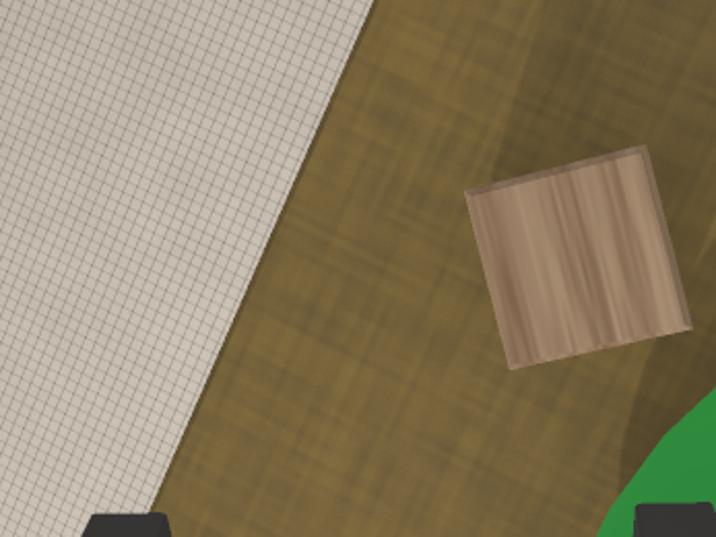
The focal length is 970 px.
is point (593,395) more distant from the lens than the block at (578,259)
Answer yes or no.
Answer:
yes
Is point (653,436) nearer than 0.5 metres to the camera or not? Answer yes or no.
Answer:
yes
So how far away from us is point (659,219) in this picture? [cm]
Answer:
17.9
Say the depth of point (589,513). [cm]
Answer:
22.6
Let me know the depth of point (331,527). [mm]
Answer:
243
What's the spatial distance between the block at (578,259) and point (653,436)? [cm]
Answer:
6.0
